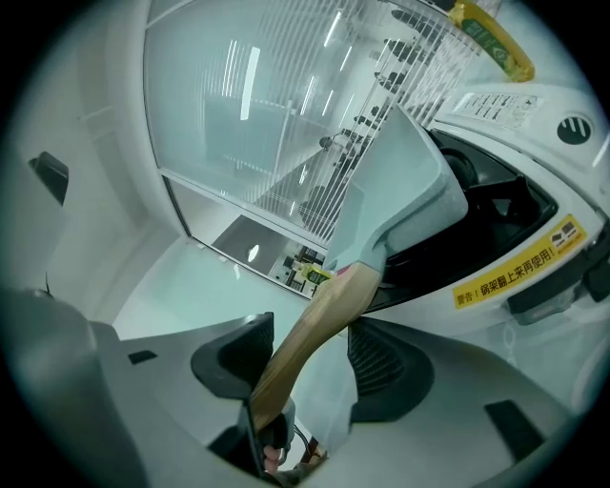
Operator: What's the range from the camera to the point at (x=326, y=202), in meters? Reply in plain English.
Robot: It's roughly 0.65m from the lens.
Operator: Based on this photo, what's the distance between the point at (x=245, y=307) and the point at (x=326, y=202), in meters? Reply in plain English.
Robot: Looks like 1.28m.
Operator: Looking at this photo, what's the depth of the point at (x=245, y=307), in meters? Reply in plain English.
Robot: Its depth is about 1.32m.
